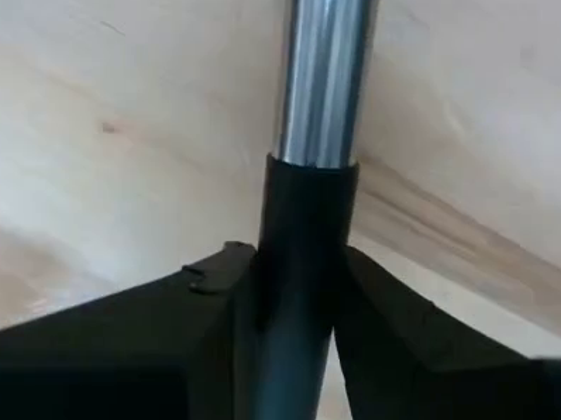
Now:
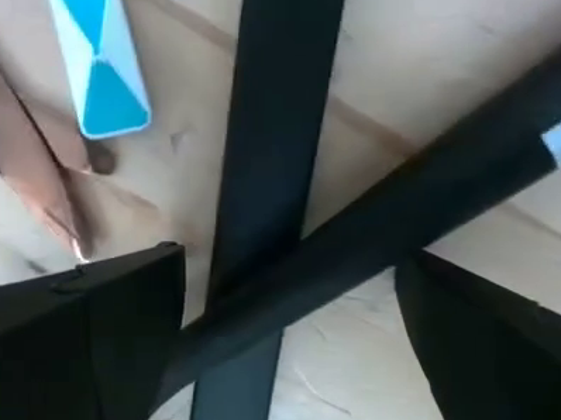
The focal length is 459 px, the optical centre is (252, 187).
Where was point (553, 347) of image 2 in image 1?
on the gripper
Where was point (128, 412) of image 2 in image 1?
on the gripper
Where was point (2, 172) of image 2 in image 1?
out of view
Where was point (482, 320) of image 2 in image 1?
on the gripper
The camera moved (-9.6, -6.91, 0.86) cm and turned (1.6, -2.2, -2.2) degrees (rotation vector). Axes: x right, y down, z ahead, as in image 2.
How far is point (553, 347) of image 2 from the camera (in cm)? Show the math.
In image 1: it moves with the camera, so can't triangulate
Depth by eye ≈ 6.1 cm
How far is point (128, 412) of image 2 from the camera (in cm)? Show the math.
In image 1: it moves with the camera, so can't triangulate
Depth by eye ≈ 7.3 cm
